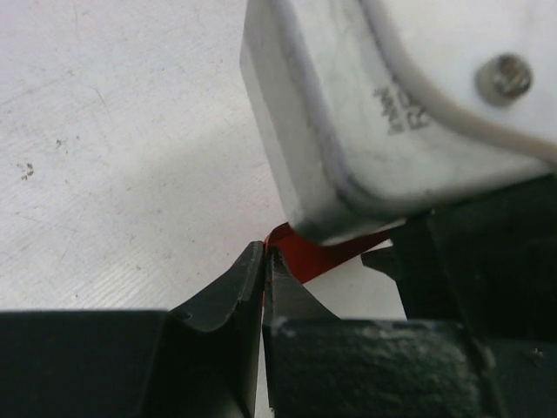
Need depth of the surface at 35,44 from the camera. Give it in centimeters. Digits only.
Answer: 24.2
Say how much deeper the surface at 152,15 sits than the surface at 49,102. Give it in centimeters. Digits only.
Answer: 5.3
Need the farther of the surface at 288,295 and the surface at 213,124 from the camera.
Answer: surface at 213,124
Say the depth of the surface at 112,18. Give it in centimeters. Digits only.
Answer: 27.0
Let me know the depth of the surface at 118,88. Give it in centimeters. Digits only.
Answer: 25.1
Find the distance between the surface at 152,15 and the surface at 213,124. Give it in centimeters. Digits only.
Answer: 11.3
